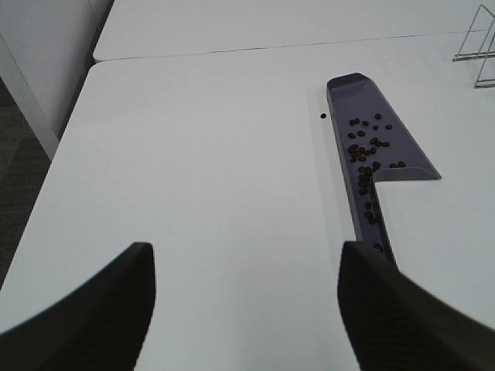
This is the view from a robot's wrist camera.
1. whats the distance to the beans from the gripper fingers
Give it in inches.
16.6 inches
2. I need to center on the dustpan. Shift left or right?
right
3. How much distance separates the camera from the dustpan? Give it in inches.
19.5 inches
